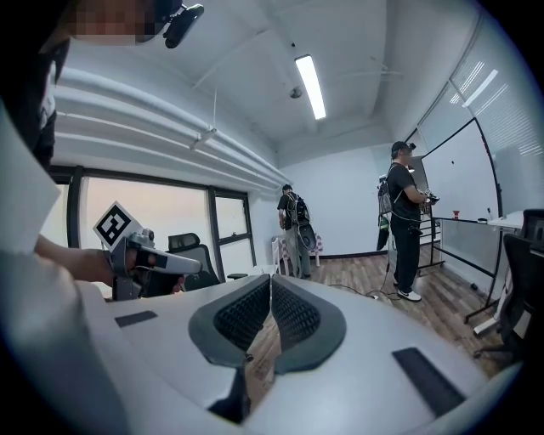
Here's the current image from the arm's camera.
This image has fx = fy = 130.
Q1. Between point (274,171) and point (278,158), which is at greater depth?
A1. I think point (278,158).

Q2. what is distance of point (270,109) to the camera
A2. Close to 7.3 feet.

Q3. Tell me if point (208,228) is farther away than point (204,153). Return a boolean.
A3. True

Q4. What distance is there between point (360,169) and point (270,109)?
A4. Around 7.7 feet, point to point.

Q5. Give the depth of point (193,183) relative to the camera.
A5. Depth: 5.3 feet.

